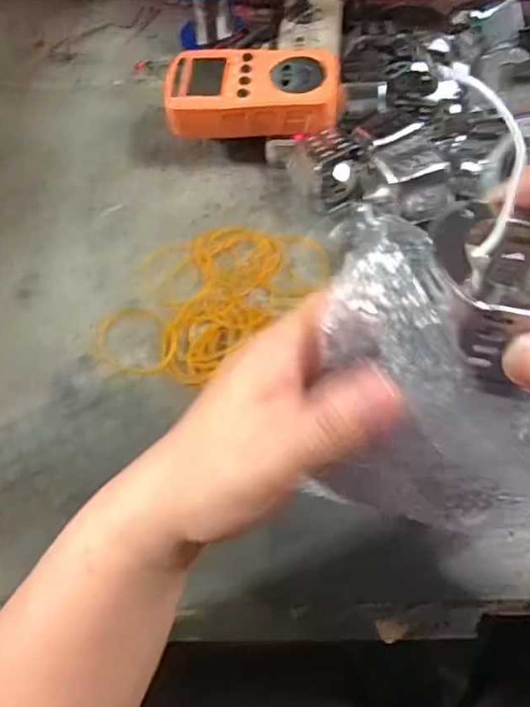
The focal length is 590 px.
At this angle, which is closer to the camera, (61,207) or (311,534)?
(311,534)

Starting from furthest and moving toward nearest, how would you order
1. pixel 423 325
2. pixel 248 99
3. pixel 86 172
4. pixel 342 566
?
pixel 86 172
pixel 248 99
pixel 342 566
pixel 423 325

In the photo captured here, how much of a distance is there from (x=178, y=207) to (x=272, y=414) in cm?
29.2

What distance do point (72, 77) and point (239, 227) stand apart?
23.2cm

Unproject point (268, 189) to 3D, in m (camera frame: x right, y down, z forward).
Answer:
(0.003, -0.131, 0.463)

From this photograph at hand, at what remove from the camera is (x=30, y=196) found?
45.4 centimetres

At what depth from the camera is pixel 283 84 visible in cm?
42.2

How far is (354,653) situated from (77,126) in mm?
506

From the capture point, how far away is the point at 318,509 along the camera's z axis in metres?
0.362

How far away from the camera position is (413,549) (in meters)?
0.349

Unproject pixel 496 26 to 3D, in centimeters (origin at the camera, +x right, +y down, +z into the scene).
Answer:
(19.1, -27.0, 47.3)

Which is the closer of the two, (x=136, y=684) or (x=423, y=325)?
(x=423, y=325)

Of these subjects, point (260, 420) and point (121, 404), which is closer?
point (260, 420)

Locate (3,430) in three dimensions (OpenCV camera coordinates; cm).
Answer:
(-16.3, 4.7, 36.7)

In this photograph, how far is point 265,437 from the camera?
20.5cm

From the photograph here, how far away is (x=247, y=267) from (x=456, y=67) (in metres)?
0.243

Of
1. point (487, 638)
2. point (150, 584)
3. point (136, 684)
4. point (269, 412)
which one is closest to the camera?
point (269, 412)

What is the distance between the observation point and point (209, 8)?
1.647 feet

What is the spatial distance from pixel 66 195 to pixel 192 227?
105 millimetres

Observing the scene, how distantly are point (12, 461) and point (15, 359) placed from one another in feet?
0.232

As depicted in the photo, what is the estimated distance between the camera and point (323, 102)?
0.415 metres

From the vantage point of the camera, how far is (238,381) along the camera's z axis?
22.1cm

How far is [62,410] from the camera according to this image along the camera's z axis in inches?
14.91
